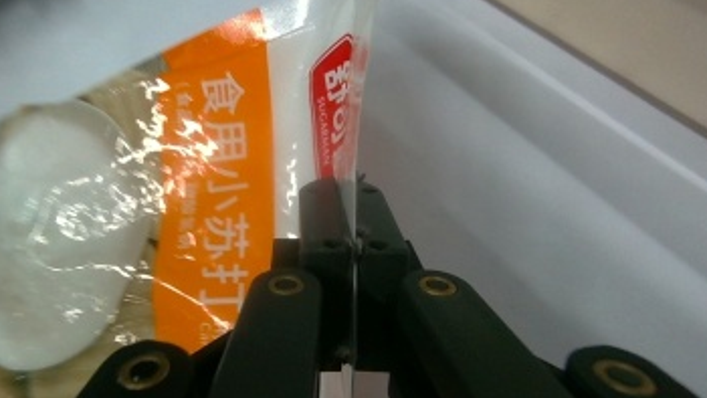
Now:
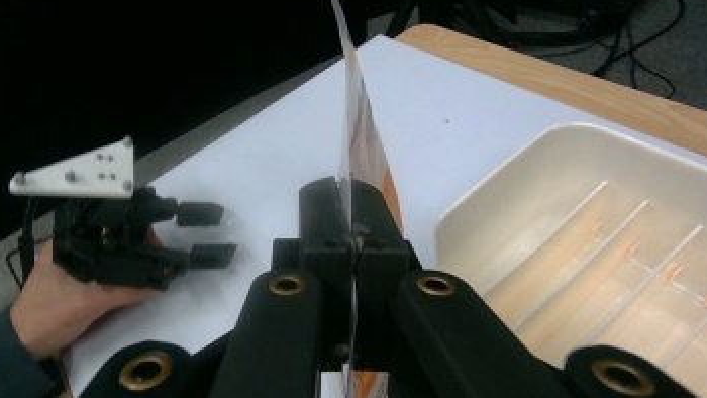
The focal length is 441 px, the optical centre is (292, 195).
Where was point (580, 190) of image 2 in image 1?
out of view
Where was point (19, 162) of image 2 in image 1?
out of view
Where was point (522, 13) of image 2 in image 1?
out of view
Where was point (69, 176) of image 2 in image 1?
out of view
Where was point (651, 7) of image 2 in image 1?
out of view
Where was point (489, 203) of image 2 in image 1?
out of view
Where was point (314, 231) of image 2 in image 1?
on the gripper
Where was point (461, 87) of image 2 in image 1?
out of view
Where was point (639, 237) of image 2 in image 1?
out of view
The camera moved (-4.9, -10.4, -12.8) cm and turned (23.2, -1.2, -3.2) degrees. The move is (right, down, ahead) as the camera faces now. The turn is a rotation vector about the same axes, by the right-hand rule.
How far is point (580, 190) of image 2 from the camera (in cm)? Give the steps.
Same point in image 1: out of view, so can't triangulate
Estimated depth ~ 30.7 cm
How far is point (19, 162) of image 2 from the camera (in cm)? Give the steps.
Same point in image 1: out of view, so can't triangulate
Estimated depth ~ 122.4 cm
